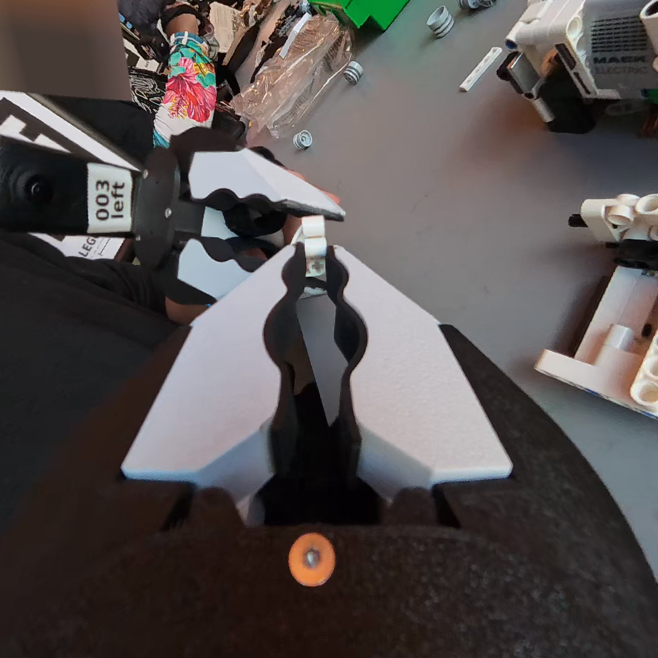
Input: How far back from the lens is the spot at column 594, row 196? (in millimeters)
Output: 170 mm
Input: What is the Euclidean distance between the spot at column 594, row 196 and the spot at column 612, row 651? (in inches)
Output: 7.0 in
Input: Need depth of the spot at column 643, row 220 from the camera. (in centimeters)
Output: 12.9 cm
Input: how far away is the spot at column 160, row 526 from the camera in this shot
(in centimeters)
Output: 5.9 cm
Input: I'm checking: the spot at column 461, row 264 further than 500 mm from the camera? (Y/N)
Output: N
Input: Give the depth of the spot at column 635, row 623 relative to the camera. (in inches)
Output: 2.1 in
